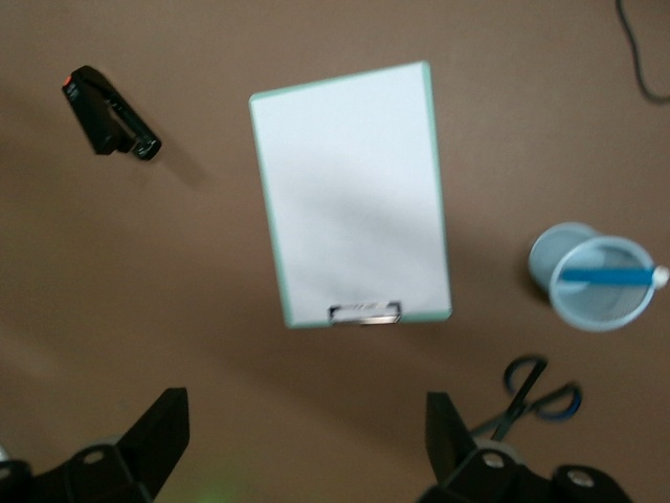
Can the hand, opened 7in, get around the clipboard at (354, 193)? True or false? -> false
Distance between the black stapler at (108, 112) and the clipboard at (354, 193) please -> roughly 12.5in
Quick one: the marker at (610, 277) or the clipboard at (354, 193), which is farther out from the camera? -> the clipboard
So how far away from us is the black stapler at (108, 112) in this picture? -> roughly 19.4in
